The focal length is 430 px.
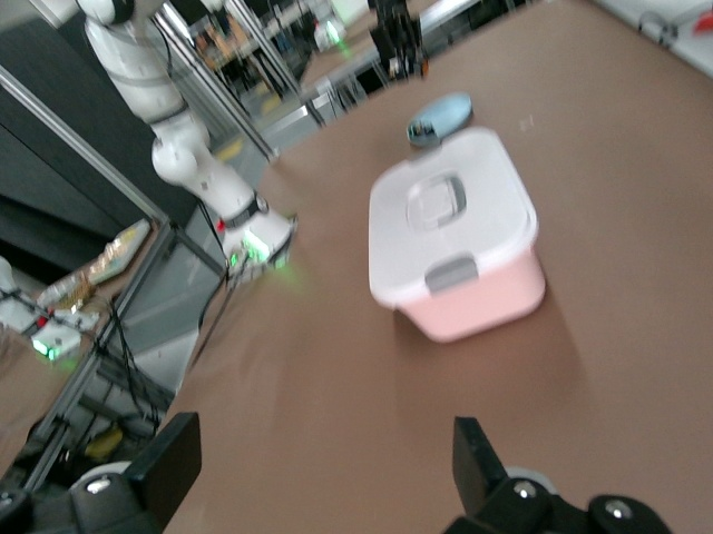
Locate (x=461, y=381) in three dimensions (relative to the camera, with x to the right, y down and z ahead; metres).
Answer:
(0.145, 0.159, 0.608)

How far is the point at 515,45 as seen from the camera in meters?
1.229

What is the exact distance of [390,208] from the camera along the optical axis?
716 mm

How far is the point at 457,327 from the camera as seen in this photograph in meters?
0.631

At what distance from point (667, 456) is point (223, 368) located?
814mm

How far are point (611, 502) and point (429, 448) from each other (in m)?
0.507

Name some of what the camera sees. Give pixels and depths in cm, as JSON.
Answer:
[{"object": "box", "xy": [456, 234], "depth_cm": 58.3}]

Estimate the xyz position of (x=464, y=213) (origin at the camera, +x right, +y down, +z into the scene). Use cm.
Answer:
(14.7, -7.8, 60.6)

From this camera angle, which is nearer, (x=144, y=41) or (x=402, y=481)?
(x=402, y=481)

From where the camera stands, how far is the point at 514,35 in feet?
4.196

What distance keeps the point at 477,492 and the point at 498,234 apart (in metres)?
0.455

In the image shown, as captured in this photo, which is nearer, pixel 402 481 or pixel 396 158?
pixel 402 481

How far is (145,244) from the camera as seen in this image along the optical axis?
1606 millimetres

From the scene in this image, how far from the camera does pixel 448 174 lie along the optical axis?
692 mm

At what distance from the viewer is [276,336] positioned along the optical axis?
92.8cm

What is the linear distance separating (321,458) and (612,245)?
0.534 meters

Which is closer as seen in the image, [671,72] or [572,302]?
[572,302]

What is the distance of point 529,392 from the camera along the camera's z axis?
54.4 cm
